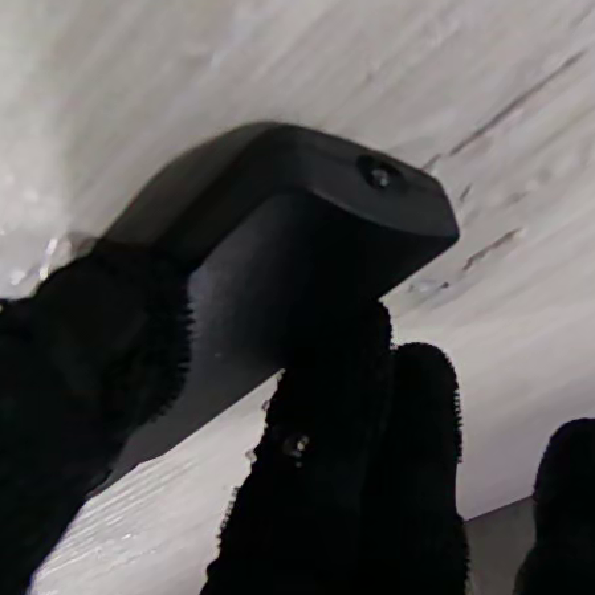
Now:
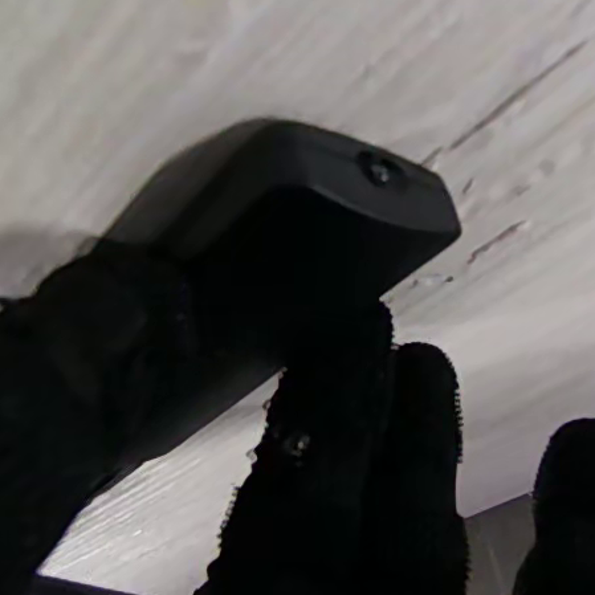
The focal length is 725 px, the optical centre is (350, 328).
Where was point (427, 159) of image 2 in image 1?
[427, 164]
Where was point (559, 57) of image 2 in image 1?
[559, 67]
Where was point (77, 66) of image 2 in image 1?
[81, 68]
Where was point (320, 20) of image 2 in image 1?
[323, 26]
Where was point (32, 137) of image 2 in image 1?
[34, 137]
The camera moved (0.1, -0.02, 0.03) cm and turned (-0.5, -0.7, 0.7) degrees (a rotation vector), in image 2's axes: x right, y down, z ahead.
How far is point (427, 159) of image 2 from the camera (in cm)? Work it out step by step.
Match in image 1: (427, 164)
Lens distortion: small
Corrected for the turn = (427, 164) rotated by (0.5, 0.7, -0.7) degrees = (434, 156)
Parallax in x = 434 - 427 = 7 px, too small to triangulate
Estimated depth ≈ 10.9 cm
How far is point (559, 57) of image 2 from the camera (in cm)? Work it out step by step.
Match in image 1: (559, 67)
Lens distortion: small
Corrected for the turn = (559, 67) rotated by (0.5, 0.7, -0.7) degrees = (566, 56)
Parallax in x = 566 - 559 = 7 px, too small to triangulate
Estimated depth ≈ 9.6 cm
